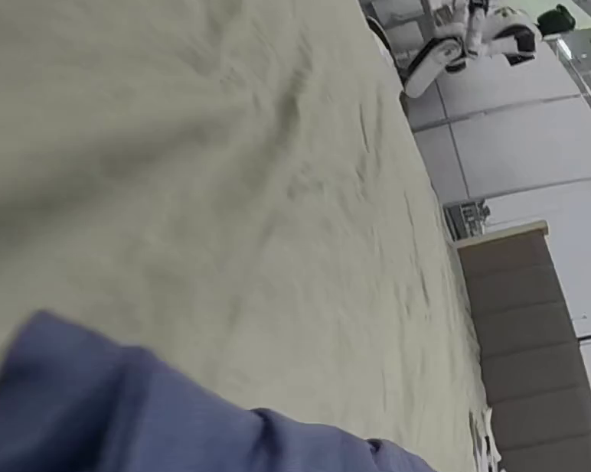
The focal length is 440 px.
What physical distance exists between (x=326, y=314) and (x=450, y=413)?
0.411 meters

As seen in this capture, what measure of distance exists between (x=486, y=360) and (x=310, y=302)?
130.0 cm

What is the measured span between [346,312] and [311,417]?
3.58 inches

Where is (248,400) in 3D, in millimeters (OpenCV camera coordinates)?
(-17, 55, 141)

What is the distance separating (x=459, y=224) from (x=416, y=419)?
4.627 meters

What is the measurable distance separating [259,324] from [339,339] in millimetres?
82

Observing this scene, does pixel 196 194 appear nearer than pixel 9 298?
No

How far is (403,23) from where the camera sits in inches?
192.72

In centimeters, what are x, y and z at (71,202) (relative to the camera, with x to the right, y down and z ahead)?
(-5.4, -1.1, 10.1)

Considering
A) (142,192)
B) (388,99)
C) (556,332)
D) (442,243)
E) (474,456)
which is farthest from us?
(556,332)

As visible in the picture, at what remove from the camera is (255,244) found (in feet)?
0.596

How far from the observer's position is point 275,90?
25.8cm

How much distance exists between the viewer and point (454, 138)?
11.849 ft

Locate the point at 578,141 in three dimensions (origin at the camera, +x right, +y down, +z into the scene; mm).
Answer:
(2158, -915, 2998)

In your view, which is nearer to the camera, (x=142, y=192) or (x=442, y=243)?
(x=142, y=192)

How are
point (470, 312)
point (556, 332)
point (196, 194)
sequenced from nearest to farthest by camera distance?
point (196, 194) → point (556, 332) → point (470, 312)

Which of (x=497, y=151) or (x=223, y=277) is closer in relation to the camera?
(x=223, y=277)

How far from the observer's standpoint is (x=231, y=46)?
21.8cm

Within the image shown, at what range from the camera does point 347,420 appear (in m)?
0.209

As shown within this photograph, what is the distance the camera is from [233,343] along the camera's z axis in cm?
14.5

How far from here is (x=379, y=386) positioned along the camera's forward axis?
0.894 ft

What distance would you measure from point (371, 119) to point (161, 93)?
45.2 centimetres

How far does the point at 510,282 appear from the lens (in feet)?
4.681
